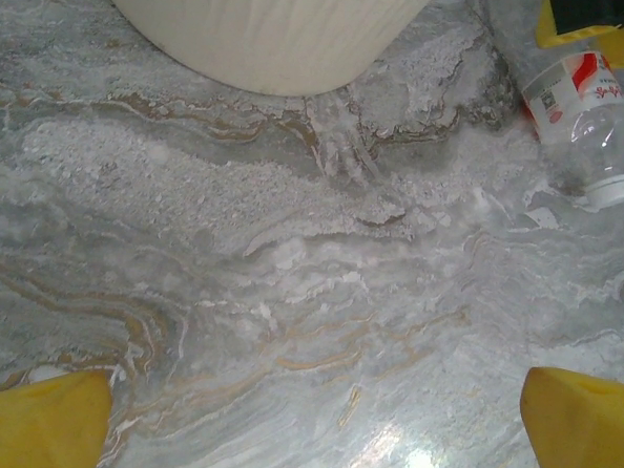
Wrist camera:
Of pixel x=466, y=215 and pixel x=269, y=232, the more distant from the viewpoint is pixel x=466, y=215.
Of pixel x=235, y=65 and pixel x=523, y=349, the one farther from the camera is pixel x=523, y=349.
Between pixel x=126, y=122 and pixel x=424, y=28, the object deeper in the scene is pixel x=424, y=28.
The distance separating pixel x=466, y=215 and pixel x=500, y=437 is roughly 15.3 cm.
